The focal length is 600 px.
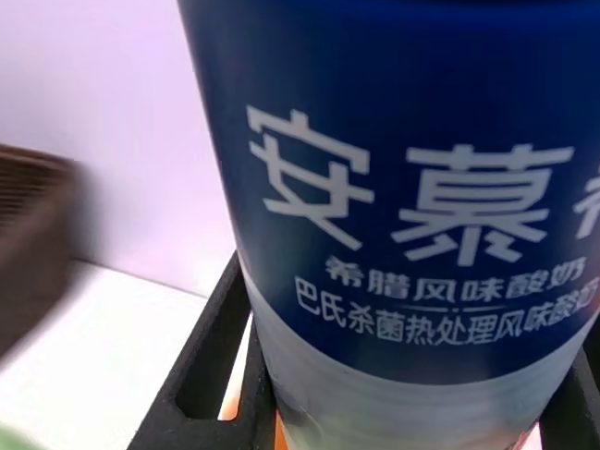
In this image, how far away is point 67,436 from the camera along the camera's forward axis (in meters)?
0.402

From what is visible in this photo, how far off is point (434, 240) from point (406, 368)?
2.1 centimetres

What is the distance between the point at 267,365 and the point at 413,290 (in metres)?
0.041

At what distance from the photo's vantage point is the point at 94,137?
0.459m

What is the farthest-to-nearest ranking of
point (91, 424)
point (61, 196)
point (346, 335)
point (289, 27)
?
point (61, 196) > point (91, 424) > point (346, 335) > point (289, 27)

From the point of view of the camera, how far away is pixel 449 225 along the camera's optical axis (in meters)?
0.054

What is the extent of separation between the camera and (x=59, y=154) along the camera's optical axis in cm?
49.1

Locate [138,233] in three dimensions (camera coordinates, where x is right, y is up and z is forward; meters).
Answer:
(-0.128, -0.008, 0.492)

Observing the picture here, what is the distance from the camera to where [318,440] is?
0.092 meters

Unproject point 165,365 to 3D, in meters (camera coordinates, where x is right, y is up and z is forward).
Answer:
(-0.098, -0.104, 0.448)

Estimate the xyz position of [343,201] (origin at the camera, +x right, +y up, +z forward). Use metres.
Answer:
(0.004, 0.002, 0.055)

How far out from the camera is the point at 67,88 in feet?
1.467

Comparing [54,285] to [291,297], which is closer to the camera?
[291,297]

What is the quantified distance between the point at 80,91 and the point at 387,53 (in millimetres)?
434

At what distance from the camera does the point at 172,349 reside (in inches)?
18.18

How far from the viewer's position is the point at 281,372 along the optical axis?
87 mm

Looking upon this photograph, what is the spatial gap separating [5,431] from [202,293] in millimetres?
171

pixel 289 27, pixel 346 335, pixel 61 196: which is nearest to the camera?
pixel 289 27

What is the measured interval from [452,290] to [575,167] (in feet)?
0.056

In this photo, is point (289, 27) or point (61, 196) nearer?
point (289, 27)

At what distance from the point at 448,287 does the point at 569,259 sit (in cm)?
1.2

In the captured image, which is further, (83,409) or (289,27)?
(83,409)

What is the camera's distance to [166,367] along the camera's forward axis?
1.468ft
